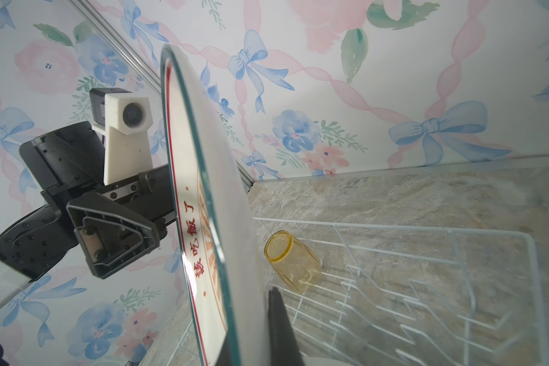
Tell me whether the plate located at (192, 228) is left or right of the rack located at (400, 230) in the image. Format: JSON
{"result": "left"}
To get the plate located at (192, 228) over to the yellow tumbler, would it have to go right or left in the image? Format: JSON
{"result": "right"}
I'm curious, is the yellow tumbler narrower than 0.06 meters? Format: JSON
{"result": false}
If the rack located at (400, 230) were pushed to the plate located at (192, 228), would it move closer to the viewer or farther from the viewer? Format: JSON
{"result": "closer"}
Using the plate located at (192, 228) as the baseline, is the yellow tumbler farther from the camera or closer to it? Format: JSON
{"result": "farther"}
